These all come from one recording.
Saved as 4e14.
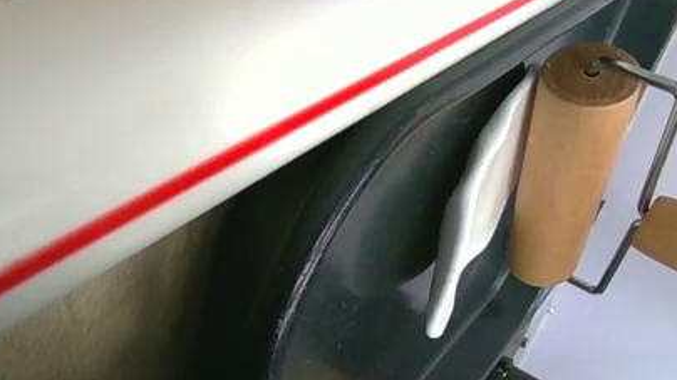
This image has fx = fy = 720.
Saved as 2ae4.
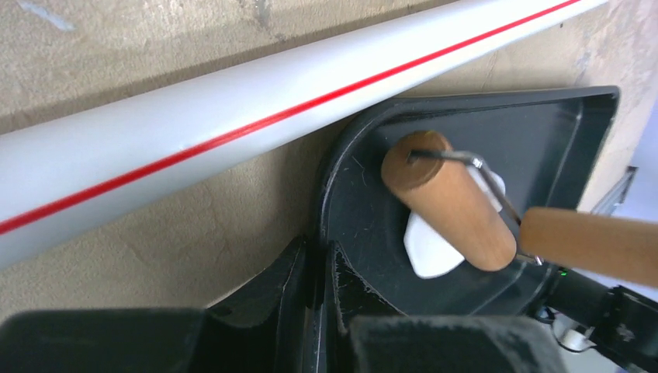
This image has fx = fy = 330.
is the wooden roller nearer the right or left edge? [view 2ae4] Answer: Right.
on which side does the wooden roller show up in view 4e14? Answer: Right.
